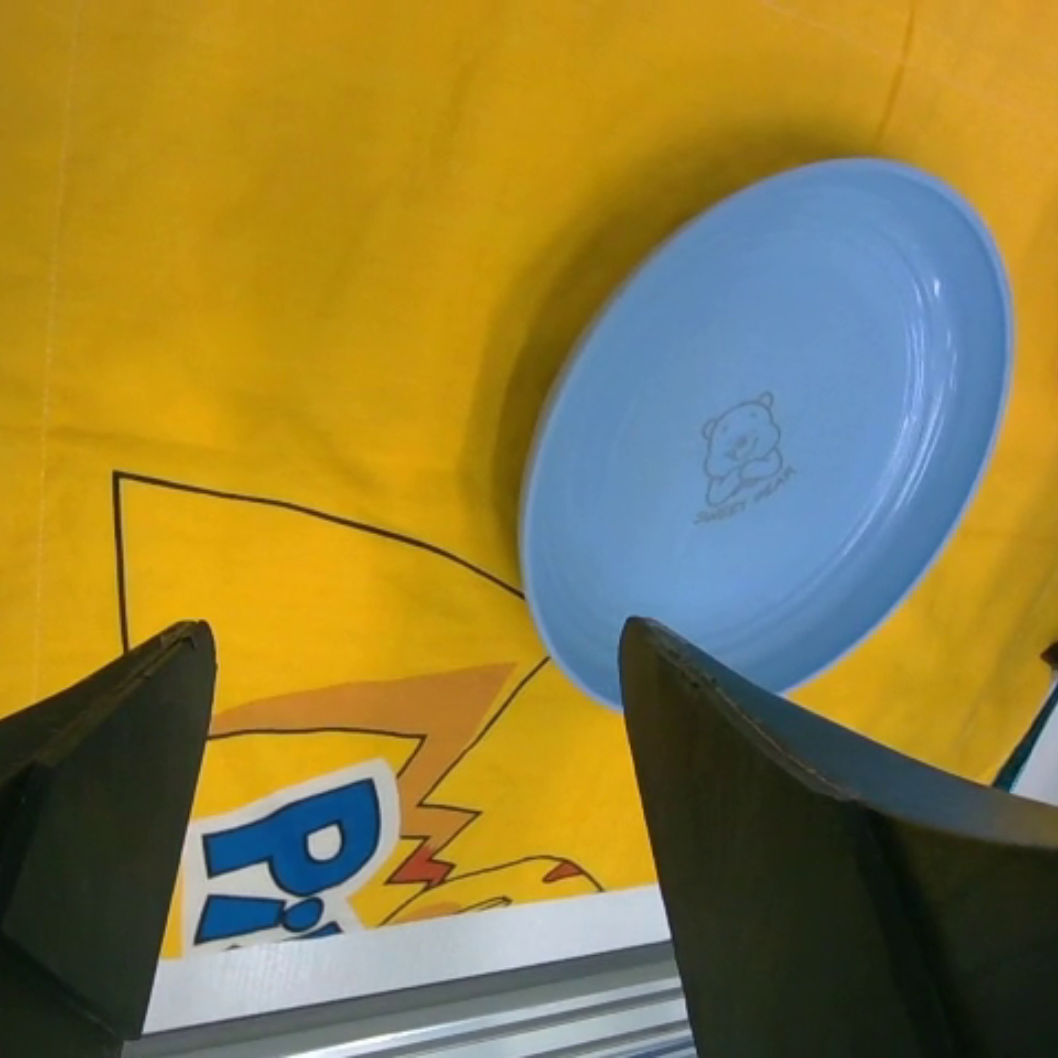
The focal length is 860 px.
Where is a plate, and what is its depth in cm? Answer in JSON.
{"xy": [772, 419], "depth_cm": 30.8}
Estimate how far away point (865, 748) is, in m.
0.088
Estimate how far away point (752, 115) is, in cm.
25.5
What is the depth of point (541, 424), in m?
0.249
